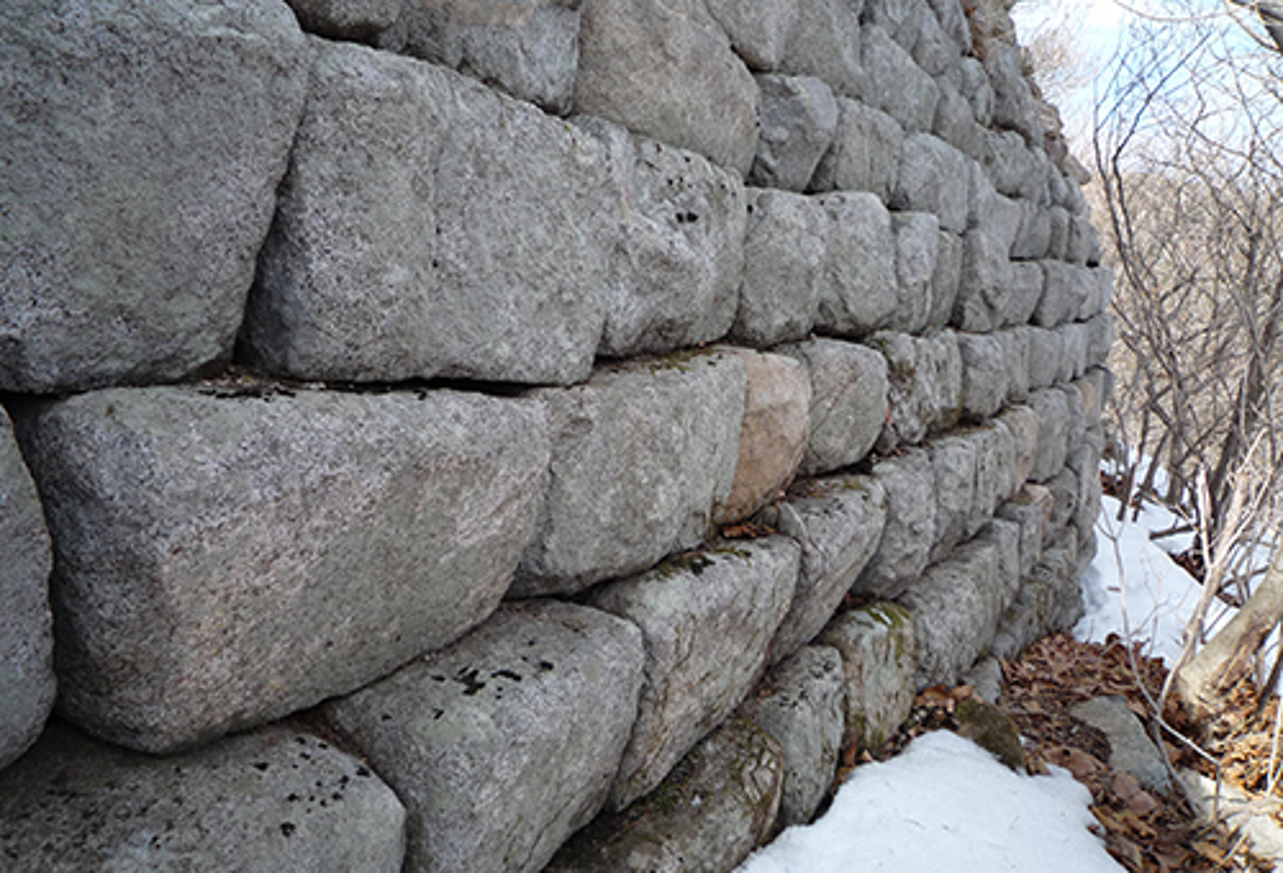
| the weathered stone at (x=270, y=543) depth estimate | 93.2 cm. |
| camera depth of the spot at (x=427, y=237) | 109.0 cm. |
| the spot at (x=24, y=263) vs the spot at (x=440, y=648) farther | The spot at (x=440, y=648). |
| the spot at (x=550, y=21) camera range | 126.9 cm. |
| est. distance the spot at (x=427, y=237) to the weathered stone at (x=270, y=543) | 37.8 cm. |
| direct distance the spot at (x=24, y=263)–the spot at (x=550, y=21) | 72.9 cm. |
